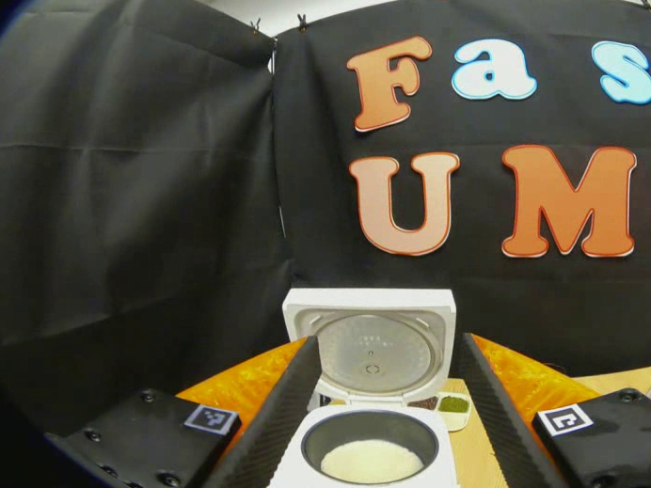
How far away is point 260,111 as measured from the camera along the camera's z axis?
1.003 meters

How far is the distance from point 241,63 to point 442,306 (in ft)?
3.644

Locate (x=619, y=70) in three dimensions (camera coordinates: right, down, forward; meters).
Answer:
(0.758, -0.532, 0.369)

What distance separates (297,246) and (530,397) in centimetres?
103.9

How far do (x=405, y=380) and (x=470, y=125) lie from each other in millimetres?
702

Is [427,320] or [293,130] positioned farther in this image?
[293,130]

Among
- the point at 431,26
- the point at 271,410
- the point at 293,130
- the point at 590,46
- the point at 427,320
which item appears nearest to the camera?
the point at 271,410

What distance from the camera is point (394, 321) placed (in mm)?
377

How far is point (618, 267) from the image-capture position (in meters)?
0.490

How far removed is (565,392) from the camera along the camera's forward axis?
0.071 m

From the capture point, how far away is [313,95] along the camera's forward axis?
978 mm

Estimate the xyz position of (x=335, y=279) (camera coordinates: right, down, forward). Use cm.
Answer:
(3.2, 14.4, 106.2)

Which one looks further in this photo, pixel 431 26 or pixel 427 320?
pixel 431 26

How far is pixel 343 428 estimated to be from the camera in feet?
1.474

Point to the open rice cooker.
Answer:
[371, 464]

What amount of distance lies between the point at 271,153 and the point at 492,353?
1076mm

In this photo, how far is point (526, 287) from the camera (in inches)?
25.71

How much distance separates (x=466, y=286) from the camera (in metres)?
0.755
